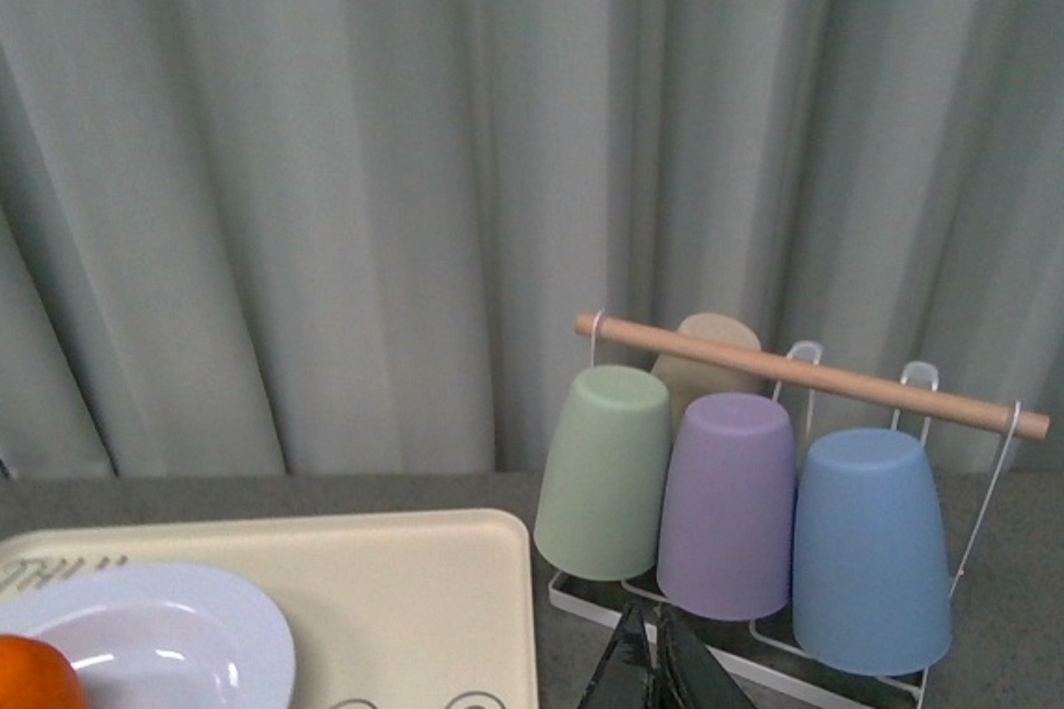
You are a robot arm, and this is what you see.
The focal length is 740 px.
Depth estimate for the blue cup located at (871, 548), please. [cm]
~33.7 cm.

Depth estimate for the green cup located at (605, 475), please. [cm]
~39.2 cm.

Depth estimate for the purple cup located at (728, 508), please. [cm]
~36.6 cm.

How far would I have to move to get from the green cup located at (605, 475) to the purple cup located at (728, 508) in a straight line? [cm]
~6.7 cm.

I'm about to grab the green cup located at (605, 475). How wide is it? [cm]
~6.8 cm.

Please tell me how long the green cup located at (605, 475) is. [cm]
~12.3 cm.

